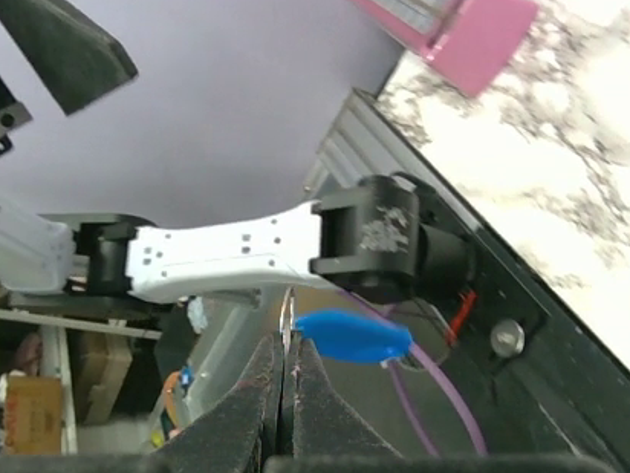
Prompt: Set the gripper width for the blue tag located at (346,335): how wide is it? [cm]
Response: 1.3 cm

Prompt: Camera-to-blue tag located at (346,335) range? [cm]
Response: 16.0 cm

